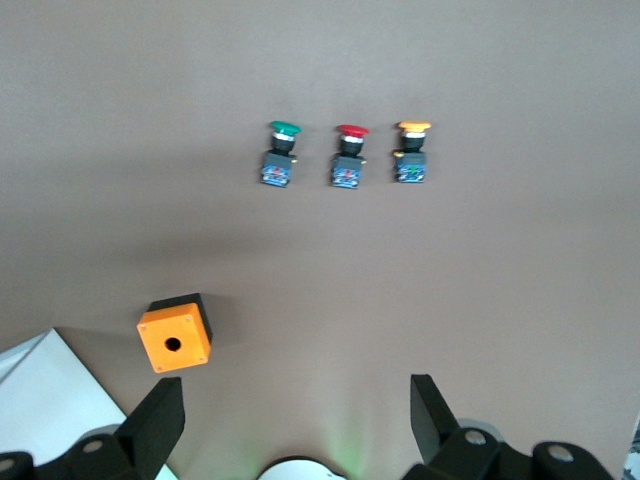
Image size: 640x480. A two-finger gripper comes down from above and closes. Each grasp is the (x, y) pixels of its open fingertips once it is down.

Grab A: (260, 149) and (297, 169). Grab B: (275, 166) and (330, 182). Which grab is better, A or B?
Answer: A

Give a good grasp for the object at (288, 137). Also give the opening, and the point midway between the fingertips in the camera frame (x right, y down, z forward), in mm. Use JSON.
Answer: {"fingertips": [[259, 148], [303, 158]], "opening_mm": 57, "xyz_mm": [-52, -112, 496]}

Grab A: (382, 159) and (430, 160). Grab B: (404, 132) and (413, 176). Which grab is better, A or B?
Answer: A

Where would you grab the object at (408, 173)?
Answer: [[386, 151], [428, 150]]

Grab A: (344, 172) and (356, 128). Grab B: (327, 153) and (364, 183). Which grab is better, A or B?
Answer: B

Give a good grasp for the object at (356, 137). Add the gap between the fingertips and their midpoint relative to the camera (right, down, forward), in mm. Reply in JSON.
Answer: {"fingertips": [[326, 152], [369, 160]], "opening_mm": 58, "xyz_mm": [34, -111, 507]}

